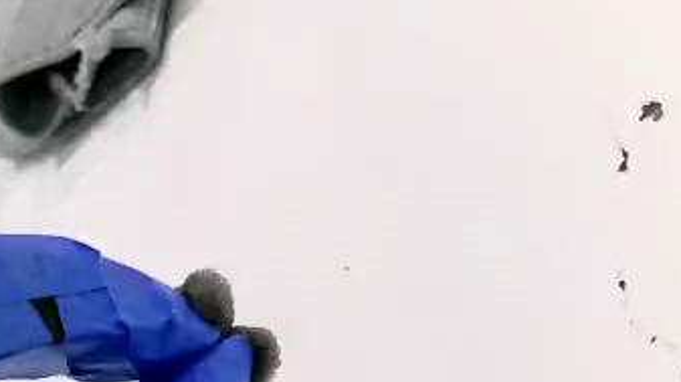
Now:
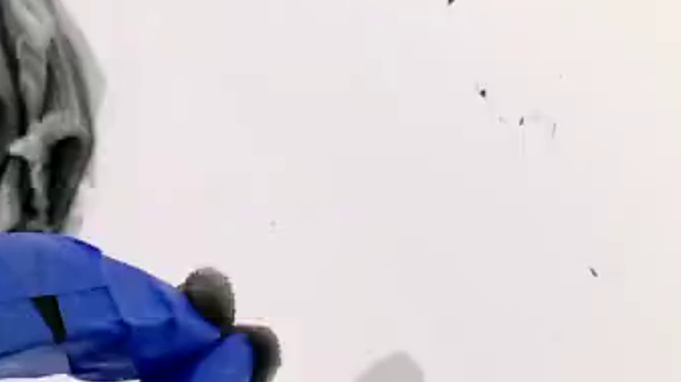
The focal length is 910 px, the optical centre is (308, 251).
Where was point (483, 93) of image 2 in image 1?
[622, 285]
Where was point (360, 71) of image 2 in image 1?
[493, 177]
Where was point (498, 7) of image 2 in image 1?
[671, 207]
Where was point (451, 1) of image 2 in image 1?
[622, 169]
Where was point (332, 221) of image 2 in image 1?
[405, 309]
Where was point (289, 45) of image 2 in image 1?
[425, 101]
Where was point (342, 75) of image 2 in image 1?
[471, 169]
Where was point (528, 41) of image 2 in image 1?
out of view
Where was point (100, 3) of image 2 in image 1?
out of view
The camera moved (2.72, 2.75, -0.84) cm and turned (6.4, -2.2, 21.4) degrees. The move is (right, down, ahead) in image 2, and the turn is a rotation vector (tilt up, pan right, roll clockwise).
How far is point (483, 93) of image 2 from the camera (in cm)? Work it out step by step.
Same point in image 1: (622, 285)
Lens distortion: small
Without the rotation = (622, 285) rotated by (-6.4, 2.2, -21.4) degrees = (671, 260)
Disparity in x = 671 - 483 = 188 px
Pixels from centre = 671 - 308 = 363 px
Depth = (focal length · move right - pixels from centre · move ahead) / disparity = (910 · 2.72 - 363 · (-0.84)) / 188 = (2475.2 - (-304.92)) / 188 = 2780.12 / 188 = 14.8 cm
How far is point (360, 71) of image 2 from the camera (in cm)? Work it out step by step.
Same point in image 1: (493, 177)
Lens distortion: small
Without the rotation = (493, 177) rotated by (-6.4, 2.2, -21.4) degrees = (506, 207)
Disparity in x = 506 - 360 = 146 px
Pixels from centre = 506 - 308 = 198 px
Depth = (focal length · move right - pixels from centre · move ahead) / disparity = (910 · 2.72 - 198 · (-0.84)) / 146 = (2475.2 - (-166.32)) / 146 = 2641.52 / 146 = 18.1 cm
